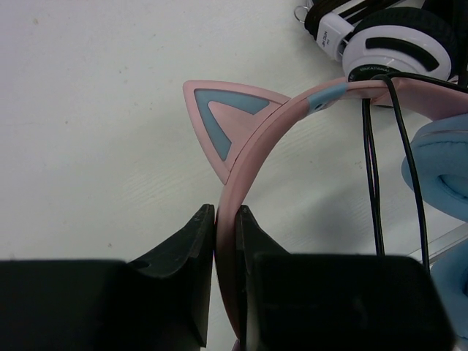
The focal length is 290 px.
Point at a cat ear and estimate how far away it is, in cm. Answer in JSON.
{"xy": [227, 111], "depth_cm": 13.3}
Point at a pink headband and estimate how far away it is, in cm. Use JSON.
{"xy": [239, 121], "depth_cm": 13.3}
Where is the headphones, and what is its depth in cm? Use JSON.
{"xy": [423, 42], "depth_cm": 23.1}
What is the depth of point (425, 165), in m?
0.163
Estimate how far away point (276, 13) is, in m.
0.333
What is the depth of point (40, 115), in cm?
33.1
